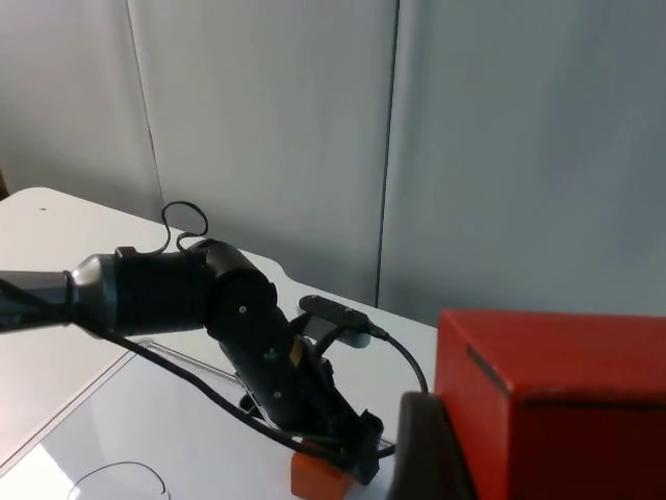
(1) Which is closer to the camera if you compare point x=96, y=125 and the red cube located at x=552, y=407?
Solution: the red cube located at x=552, y=407
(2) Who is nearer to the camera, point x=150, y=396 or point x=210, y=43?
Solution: point x=150, y=396
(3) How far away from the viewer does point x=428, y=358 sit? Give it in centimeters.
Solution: 77.7 cm
